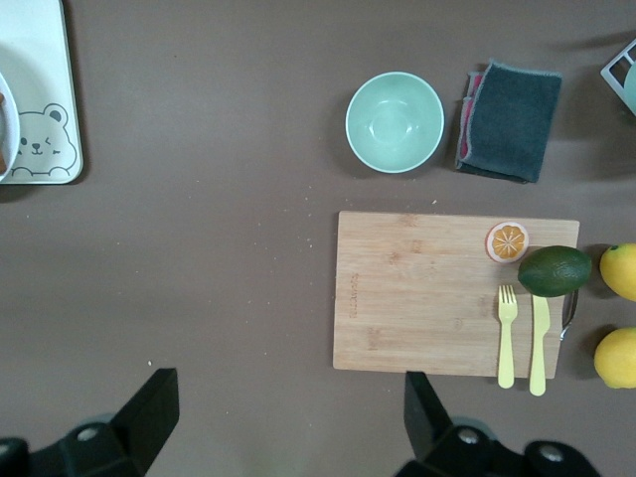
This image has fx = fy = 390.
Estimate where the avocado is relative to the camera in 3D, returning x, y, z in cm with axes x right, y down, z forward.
(29.0, 3.8, 47.6)
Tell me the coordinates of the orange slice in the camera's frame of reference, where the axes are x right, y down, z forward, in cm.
(25.7, -0.2, 52.2)
